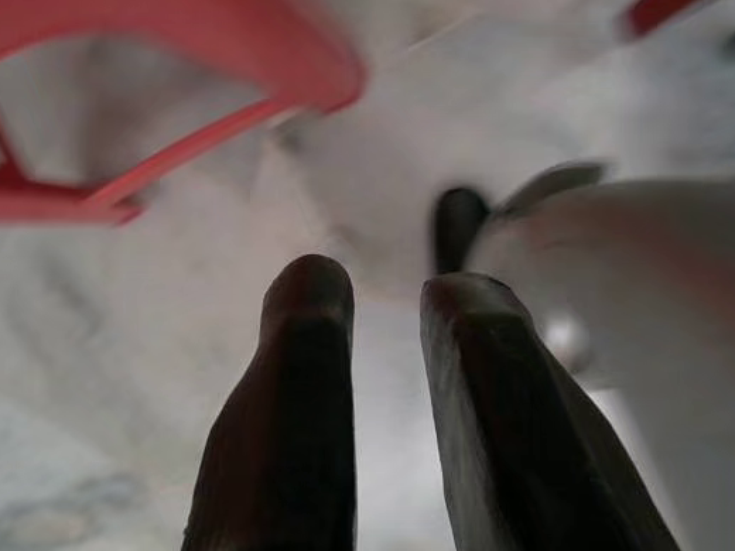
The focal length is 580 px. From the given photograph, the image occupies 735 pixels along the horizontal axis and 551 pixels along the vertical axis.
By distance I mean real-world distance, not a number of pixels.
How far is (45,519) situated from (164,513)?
155 mm

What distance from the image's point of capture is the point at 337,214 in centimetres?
60.6

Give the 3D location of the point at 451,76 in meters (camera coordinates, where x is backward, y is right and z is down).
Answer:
(-0.580, 0.086, -0.202)

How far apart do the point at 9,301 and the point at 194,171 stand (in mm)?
275

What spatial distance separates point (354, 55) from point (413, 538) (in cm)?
53.5

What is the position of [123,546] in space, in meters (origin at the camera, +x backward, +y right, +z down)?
(-0.710, -0.305, 0.339)

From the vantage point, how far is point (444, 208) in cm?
58.9

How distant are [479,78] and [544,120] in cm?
7.9

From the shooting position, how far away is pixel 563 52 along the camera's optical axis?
572 millimetres

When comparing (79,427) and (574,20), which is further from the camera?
(79,427)

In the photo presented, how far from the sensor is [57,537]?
709mm

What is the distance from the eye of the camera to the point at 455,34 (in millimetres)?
571

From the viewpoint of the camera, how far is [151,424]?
2.184ft

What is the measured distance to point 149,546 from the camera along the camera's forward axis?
708 millimetres

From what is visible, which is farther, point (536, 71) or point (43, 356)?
point (43, 356)

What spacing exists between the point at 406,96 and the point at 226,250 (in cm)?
25.1

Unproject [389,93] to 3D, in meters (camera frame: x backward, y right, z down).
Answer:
(-0.585, 0.023, -0.187)

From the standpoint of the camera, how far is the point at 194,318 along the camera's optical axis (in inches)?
24.90

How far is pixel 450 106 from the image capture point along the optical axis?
0.585 metres

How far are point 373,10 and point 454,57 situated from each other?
94 mm
